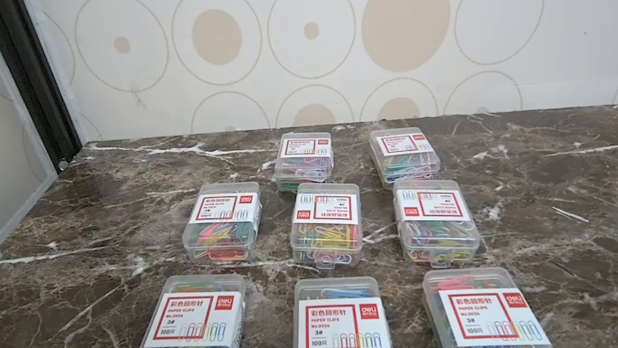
Input: Check whether the label seen at 490,316 measures more than 0.05 metres from side to side. Return JSON.
Output: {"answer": false}
Input: Guess how far the label seen at 490,316 is from the lens. Report lengths in metres. Return JSON.
Output: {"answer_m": 0.207}
Input: Please estimate the real-world length of the label seen at 490,316, taking its longest visible dimension. Report lengths in metres. Return JSON.
Output: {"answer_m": 0.046}
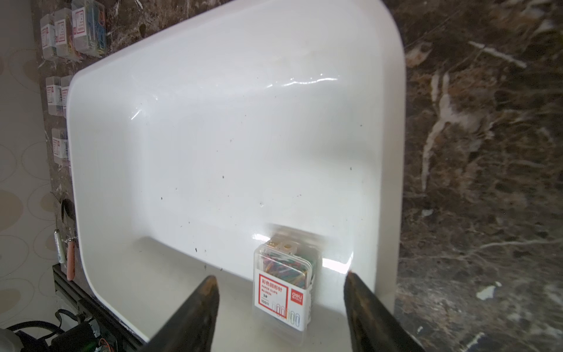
Input: Guess how far the large shallow white plastic tray is from the lens. Report lengths in metres. Return JSON.
Output: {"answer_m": 0.195}
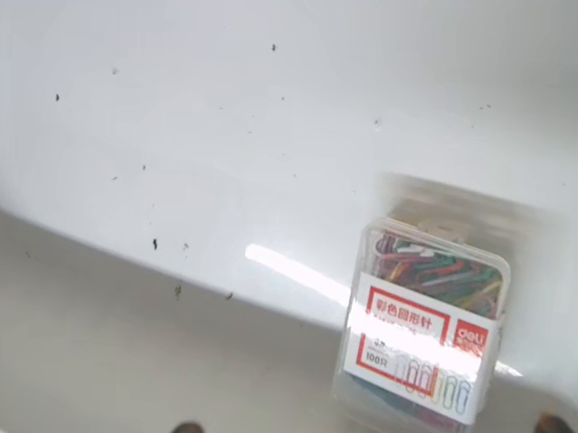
Input: Guess how far the label seen at 414,350 is from the lens. Report lengths in metres. Return JSON.
Output: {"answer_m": 0.179}
